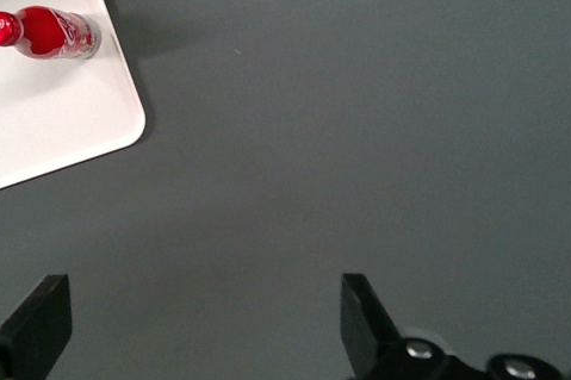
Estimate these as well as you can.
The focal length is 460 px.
Input: Am I to the right of the coke bottle at (x=39, y=35), meaning I should slide left?
A) No
B) Yes
Output: B)
Input: Project the fingertip-to-coke bottle at (x=39, y=35) vector onto the approach axis: how long is it?
A) 27cm
B) 18cm
Output: A)
